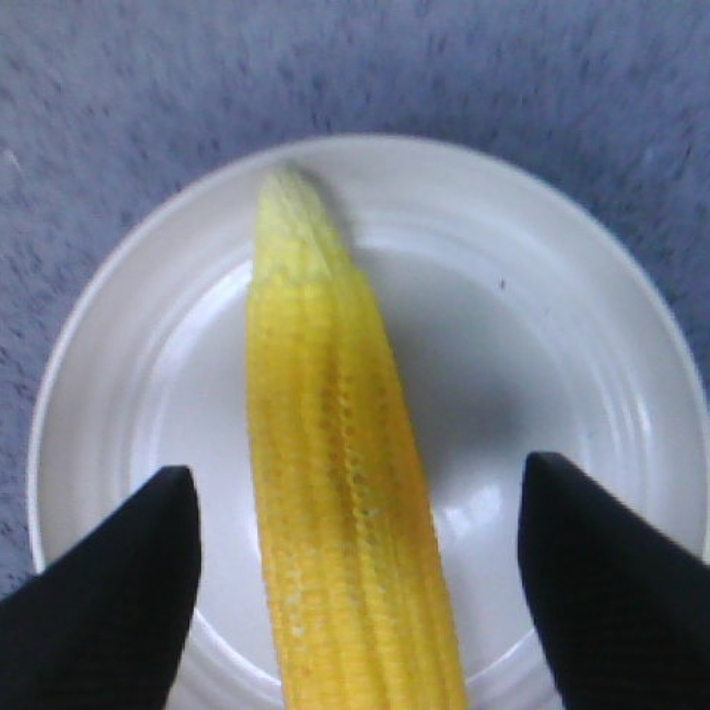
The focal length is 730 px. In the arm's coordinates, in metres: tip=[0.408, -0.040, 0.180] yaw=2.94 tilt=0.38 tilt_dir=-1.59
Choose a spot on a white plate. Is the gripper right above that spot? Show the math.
White plate: pixel (537, 340)
Where the gripper would land: (372, 436)
Error right in the picture ≈ 0.049 m
Error up in the picture ≈ 0.024 m
Picture right, in the arm's axes = (cos(yaw), sin(yaw)) = (cos(2.94), sin(2.94)) = (-0.980, 0.200)
Picture up, in the arm's axes = (-sin(yaw), cos(yaw)) = (-0.200, -0.980)
Move = error right * picture right + error up * picture up = 0.049 * (-0.980, 0.200) + 0.024 * (-0.200, -0.980) = (-0.053, -0.014) m
New position = tip + move = (0.408, -0.040) + (-0.053, -0.014) = (0.355, -0.054) m
Distance to move = sqrt((-0.053)^2 + (-0.014)^2) = 0.055 m
Lined up (within 0.02 m)? 0.055 >= 0.02, so no
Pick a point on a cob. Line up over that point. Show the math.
Cob: pixel (360, 599)
Where the gripper would land: (372, 436)
Error right in the picture ≈ -0.002 m
Error up in the picture ≈ -0.040 m
Picture right, in the arm's axes = (cos(yaw), sin(yaw)) = (cos(2.94), sin(2.94)) = (-0.980, 0.200)
Picture up, in the arm's axes = (-sin(yaw), cos(yaw)) = (-0.200, -0.980)
Move = error right * picture right + error up * picture up = -0.002 * (-0.980, 0.200) + (-0.040) * (-0.200, -0.980) = (0.010, 0.039) m
New position = tip + move = (0.408, -0.040) + (0.010, 0.039) = (0.418, -0.001) m
Distance to move = sqrt(0.010^2 + 0.039^2) = 0.040 m
Already lined up (within 0.02 m)? 0.040 >= 0.02, so no
